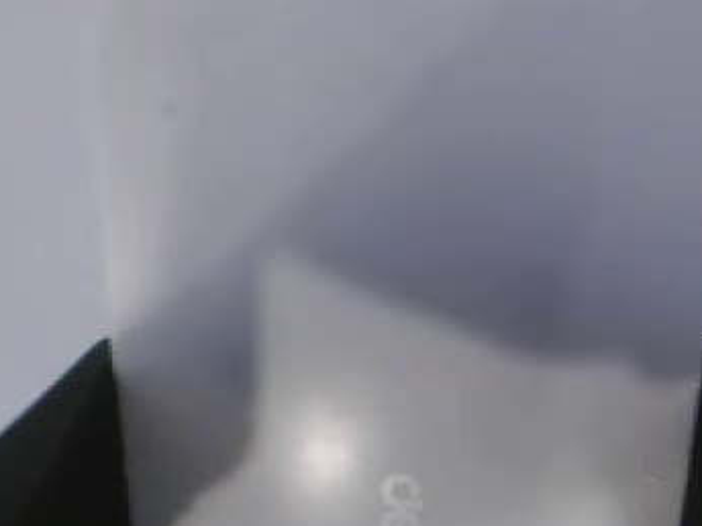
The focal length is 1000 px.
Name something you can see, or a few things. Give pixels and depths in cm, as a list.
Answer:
- eraser (407, 327): 10.0 cm

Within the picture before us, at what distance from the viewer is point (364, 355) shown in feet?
0.333

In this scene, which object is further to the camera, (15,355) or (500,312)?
(15,355)

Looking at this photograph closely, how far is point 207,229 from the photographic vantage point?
9.8 cm

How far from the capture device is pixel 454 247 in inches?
3.81

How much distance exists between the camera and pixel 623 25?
0.293ft

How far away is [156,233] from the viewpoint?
99mm

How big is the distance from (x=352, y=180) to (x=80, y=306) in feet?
0.611

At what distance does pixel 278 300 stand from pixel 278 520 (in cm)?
2.6

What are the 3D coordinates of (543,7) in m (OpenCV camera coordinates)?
(0.018, -0.023, 0.089)

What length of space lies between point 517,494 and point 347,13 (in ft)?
0.175

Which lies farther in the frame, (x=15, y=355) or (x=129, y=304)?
(x=15, y=355)

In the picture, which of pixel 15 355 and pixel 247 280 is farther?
pixel 15 355

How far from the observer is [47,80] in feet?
0.801

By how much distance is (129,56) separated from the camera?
0.093 metres

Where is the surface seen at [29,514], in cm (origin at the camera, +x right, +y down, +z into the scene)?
(-2.6, 2.0, 8.6)

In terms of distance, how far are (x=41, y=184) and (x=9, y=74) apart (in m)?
0.028

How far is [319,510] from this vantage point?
0.109 meters
